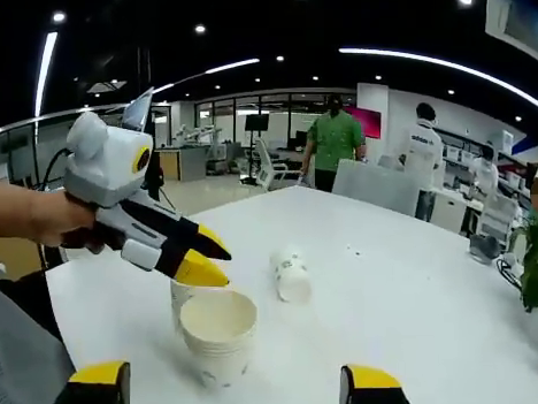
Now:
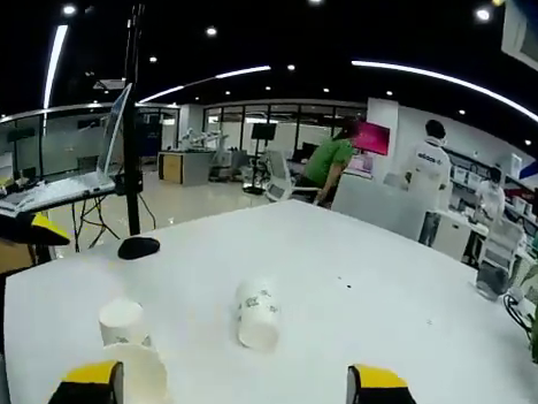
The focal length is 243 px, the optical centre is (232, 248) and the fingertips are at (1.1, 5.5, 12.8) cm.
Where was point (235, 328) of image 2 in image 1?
[274, 287]
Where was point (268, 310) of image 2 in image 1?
[301, 269]
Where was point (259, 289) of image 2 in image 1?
[290, 254]
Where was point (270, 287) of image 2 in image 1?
[299, 252]
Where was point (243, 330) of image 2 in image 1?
[282, 287]
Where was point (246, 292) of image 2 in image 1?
[280, 257]
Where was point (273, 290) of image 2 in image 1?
[301, 255]
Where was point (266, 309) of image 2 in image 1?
[300, 269]
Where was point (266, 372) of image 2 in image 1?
[305, 319]
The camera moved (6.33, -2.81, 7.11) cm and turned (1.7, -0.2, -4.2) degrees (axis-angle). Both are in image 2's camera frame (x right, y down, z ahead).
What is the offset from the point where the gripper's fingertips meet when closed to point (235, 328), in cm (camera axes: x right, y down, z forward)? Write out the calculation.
In image 1: (274, 287)
Lens distortion: small
With the camera's turn undone = (274, 287) rotated by (-1.7, 0.2, 4.2) degrees = (272, 297)
Shift in x = 272 - 235 = 37 px
Pixels from centre = 272 - 232 = 40 px
Depth = (focal length * move right - pixels from centre * move ahead) / shift = (243 * 6.33 - 40 * 7.11) / 37 = (1538.19 - 284.4) / 37 = 1253.79 / 37 = 33.9 cm
Right of the camera ~ 0.4 cm
Down from the camera ~ 11.6 cm
From the fingertips = (right, down, depth) - fingertips = (0.4, 11.6, 33.9) - (1.1, 5.5, 12.8) = (-0.7, 6.1, 21.1) cm
Would closing now pinch that exact spot? no
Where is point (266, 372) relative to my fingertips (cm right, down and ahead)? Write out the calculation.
In image 1: (305, 319)
Lens distortion: too large to triangulate
Depth ~ 27.5 cm
Right of the camera ~ 4.2 cm
Down from the camera ~ 15.6 cm
From the fingertips = (right, down, depth) - fingertips = (4.2, 15.6, 27.5) - (1.1, 5.5, 12.8) = (3.1, 10.1, 14.7) cm
Would closing now pinch that exact spot? no
